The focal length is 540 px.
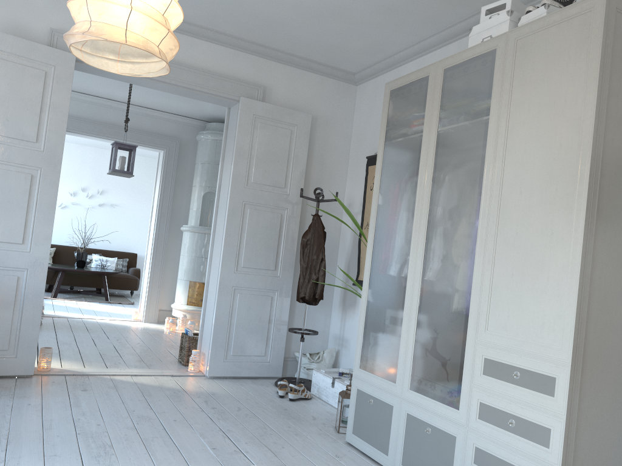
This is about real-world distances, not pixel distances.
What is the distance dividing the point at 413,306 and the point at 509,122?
3.33 feet

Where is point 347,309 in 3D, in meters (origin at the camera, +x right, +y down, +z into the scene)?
(0.32, 0.59, 4.77)

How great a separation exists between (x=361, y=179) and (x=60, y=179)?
7.60m

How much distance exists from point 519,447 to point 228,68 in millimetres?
3631

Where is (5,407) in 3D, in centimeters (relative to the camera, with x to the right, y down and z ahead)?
(-178, 96, 313)

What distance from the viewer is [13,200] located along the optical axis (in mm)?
3712

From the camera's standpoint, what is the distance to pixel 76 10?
1.57 meters

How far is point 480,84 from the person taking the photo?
17.3ft

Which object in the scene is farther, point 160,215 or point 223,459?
point 160,215

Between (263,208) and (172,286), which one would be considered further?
(172,286)

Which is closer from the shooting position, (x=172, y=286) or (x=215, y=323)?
(x=215, y=323)

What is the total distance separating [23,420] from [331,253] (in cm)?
284

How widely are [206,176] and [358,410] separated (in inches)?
182

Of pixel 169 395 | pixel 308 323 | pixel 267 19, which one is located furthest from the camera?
pixel 308 323

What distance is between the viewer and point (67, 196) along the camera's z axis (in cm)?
1036

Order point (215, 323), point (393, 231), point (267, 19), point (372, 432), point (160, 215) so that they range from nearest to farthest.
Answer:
point (372, 432) → point (267, 19) → point (215, 323) → point (393, 231) → point (160, 215)

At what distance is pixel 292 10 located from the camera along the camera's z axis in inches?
151

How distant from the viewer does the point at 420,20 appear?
379 centimetres

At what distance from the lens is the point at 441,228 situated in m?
4.98

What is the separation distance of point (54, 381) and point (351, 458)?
7.28 feet

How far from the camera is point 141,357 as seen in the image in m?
4.92

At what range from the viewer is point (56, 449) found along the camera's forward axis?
8.53ft

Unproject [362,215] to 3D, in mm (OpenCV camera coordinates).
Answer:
(450, -241, 4667)
